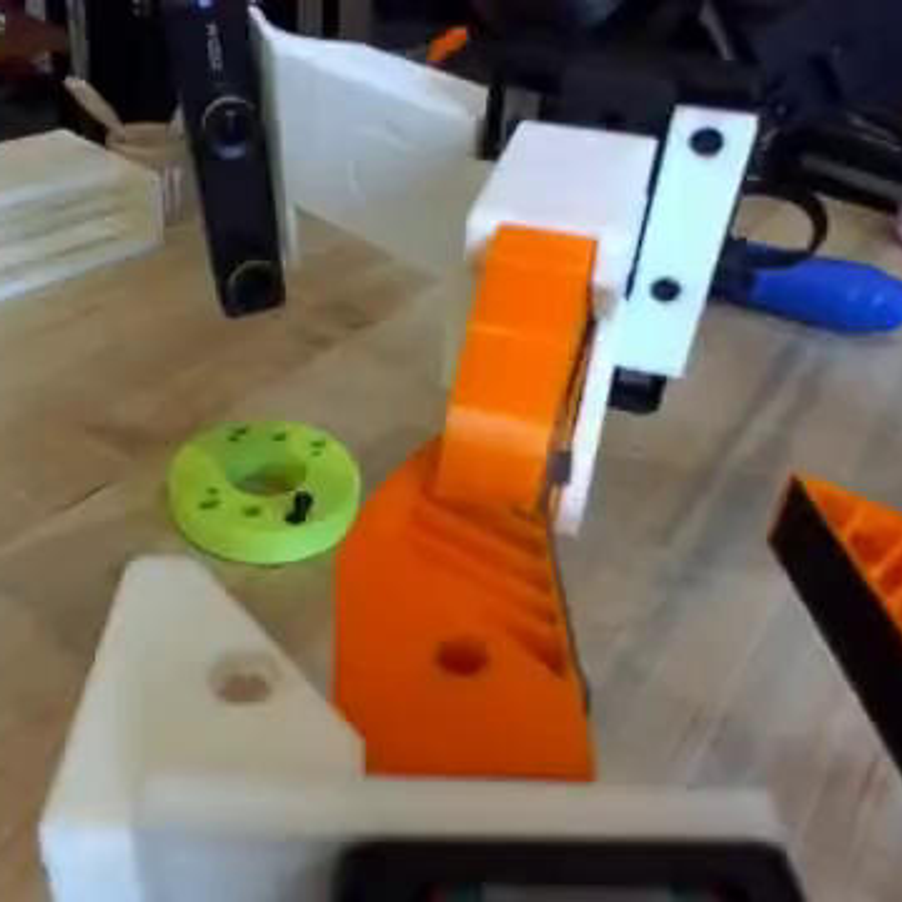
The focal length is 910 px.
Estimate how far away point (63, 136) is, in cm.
66.5
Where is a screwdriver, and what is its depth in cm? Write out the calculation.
Position in the image: (830, 291)
Edges: (824, 327), (836, 260)
Apparent size = sqrt((836 - 824)^2 + (327 - 260)^2) = 68 px
Real size ≈ 4.5 cm
Distance = focal length * real size / apparent size = 910 * 4.5 / 68 = 60.2 cm
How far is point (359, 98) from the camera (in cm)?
28.4
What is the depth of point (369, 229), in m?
0.313
